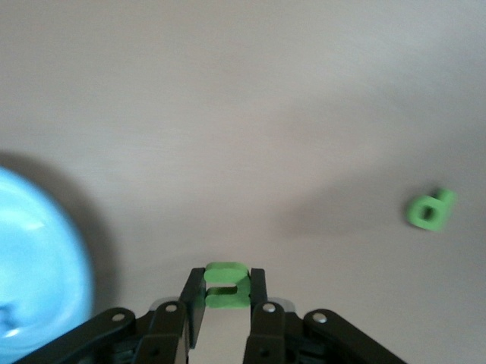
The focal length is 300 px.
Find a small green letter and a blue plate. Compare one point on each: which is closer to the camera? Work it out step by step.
Small green letter: at (220, 273), depth ≈ 15.2 cm
Blue plate: at (46, 276), depth ≈ 24.8 cm
Compare the depths: 15.2 < 24.8
Closer: small green letter
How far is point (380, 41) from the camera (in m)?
0.205
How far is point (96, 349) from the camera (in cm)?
9.6
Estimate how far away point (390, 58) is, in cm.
20.6
